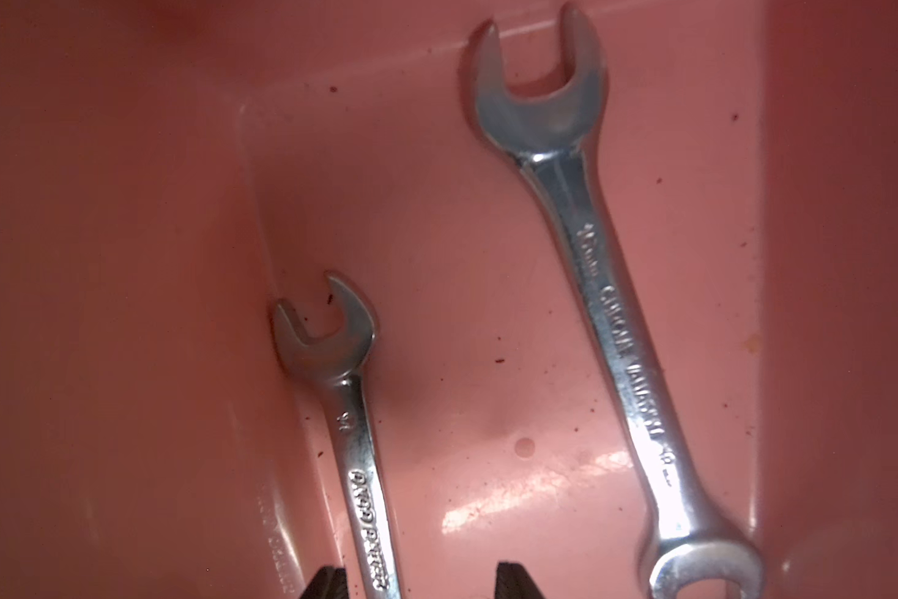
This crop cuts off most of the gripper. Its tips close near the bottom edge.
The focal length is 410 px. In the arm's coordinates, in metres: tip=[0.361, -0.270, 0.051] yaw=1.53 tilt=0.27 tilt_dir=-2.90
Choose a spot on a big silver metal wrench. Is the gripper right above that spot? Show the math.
Big silver metal wrench: at (543, 130)
Where the gripper would land: (434, 493)
Offset right in the picture: about 0.027 m
Offset up in the picture: about 0.097 m
Picture right, in the arm's axes = (cos(yaw), sin(yaw)) = (cos(1.53), sin(1.53)) = (0.041, 0.999)
Picture up, in the arm's axes = (-sin(yaw), cos(yaw)) = (-0.999, 0.041)
Move = offset right * picture right + offset up * picture up = 0.027 * (0.041, 0.999) + 0.097 * (-0.999, 0.041) = (-0.096, 0.031) m
New position = tip + move = (0.361, -0.270) + (-0.096, 0.031) = (0.265, -0.239) m
Length of the move = sqrt((-0.096)^2 + 0.031^2) = 0.101 m
Lined up (within 0.02 m)? 0.101 >= 0.02, so no
